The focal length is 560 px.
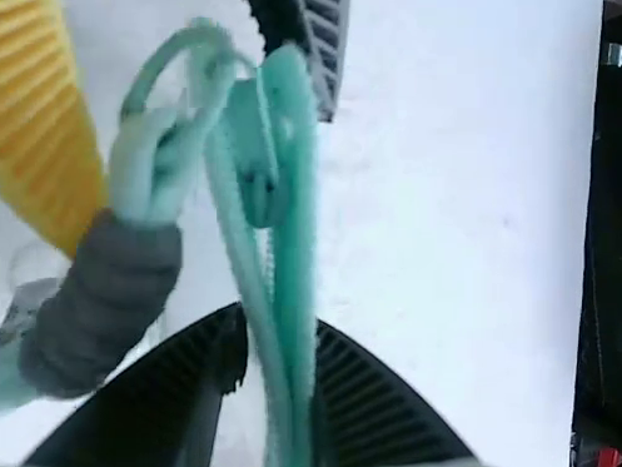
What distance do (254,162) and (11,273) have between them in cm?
18.3

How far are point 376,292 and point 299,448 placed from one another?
0.275 metres

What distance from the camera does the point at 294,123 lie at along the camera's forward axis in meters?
0.118

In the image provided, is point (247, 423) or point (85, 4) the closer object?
point (85, 4)

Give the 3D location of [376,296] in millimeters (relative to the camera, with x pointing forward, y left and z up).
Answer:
(386, -44, -43)

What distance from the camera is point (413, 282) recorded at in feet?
1.331

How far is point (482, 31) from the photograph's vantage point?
0.421 metres

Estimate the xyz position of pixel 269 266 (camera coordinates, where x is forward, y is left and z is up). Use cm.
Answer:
(12.3, 0.9, -0.7)

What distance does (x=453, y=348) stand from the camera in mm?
437

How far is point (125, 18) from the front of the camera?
273 mm

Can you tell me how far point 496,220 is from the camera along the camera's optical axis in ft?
1.479

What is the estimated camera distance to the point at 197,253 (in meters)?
0.305

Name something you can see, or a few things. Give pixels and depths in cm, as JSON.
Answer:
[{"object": "teal fabric pouch", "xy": [289, 178], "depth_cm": 12.1}]

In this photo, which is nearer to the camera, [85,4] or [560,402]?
[85,4]

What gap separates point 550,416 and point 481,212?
21.2 cm

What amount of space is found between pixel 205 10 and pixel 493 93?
0.789 ft

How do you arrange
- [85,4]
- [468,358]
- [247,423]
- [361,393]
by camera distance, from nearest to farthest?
1. [361,393]
2. [85,4]
3. [247,423]
4. [468,358]

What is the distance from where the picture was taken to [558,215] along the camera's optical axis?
0.497 m
